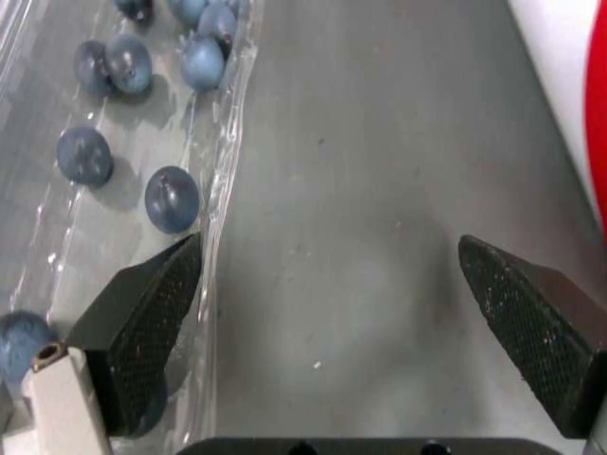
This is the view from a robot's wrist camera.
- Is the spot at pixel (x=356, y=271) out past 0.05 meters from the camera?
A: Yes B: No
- A
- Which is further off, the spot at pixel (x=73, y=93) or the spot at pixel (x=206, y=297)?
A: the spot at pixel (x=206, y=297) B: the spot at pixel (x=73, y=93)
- B
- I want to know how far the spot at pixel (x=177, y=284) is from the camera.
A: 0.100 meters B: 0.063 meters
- A
